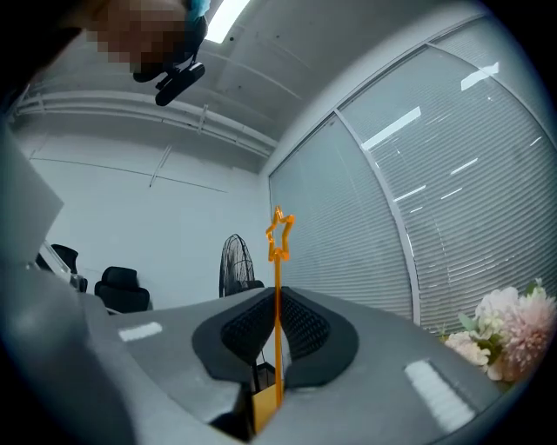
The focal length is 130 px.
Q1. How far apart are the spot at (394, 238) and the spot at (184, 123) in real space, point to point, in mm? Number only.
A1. 2251

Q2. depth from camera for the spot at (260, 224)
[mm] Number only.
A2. 1696

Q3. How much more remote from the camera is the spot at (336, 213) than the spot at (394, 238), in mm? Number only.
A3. 325

